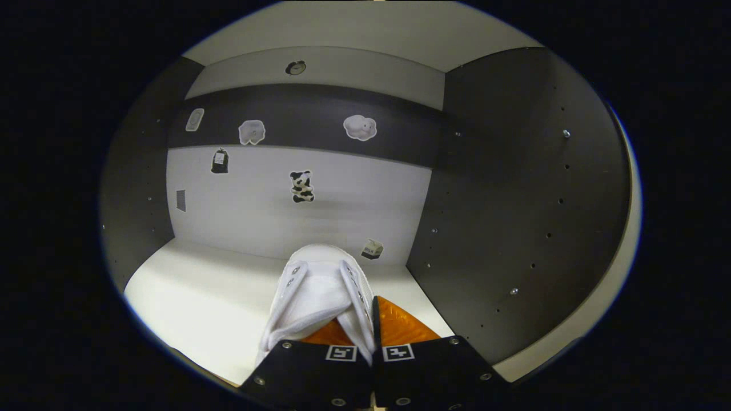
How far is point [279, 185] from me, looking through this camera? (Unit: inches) About 9.8 inches.
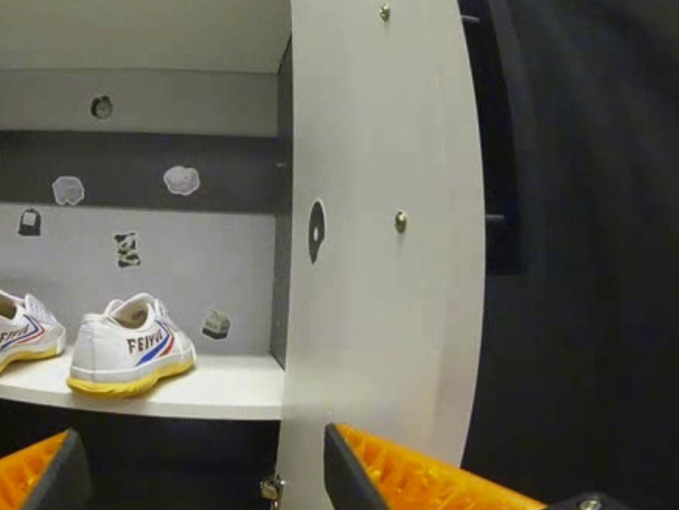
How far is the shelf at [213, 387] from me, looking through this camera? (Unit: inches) About 18.3 inches.
